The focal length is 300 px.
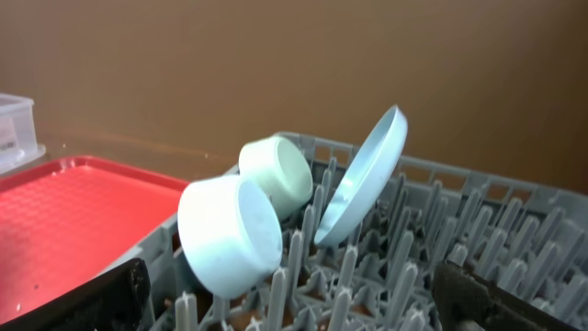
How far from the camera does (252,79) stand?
0.596 m

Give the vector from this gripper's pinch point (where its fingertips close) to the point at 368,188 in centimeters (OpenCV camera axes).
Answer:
(7.1, -1.3, 17.6)

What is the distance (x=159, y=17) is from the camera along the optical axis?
1.910 ft

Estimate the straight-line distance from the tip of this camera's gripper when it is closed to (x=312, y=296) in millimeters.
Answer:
251

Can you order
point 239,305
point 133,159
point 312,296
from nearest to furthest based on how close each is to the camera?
1. point 239,305
2. point 312,296
3. point 133,159

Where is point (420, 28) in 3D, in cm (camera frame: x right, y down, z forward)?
(22.4, -23.5, 51.2)

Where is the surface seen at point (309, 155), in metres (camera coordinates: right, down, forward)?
(0.032, -0.016, 0.532)

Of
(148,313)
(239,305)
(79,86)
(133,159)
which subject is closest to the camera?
(148,313)

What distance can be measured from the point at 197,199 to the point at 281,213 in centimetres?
14.8

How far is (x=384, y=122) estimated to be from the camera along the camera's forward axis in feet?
1.253

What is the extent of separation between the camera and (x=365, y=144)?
42.9 cm

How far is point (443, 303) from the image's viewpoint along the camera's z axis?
0.089 metres

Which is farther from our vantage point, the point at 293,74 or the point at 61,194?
the point at 293,74

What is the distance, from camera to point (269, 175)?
0.365 metres

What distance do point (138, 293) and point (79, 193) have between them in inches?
18.19

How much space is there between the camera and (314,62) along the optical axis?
0.564m

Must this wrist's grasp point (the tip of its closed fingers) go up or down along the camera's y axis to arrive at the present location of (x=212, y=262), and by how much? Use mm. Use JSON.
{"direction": "down", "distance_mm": 44}

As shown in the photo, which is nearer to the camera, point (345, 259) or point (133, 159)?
point (345, 259)

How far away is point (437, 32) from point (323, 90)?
21.9 centimetres

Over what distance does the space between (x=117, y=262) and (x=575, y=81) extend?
0.702 m

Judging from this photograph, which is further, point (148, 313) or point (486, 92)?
point (486, 92)

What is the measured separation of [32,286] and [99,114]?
493 millimetres

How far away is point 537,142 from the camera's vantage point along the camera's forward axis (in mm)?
546

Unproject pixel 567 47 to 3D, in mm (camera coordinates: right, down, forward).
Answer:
(453, -192, 485)

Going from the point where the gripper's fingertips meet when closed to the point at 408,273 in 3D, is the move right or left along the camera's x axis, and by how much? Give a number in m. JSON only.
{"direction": "right", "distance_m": 0.103}

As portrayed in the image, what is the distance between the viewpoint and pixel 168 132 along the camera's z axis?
674mm

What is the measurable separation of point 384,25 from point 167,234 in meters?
0.487
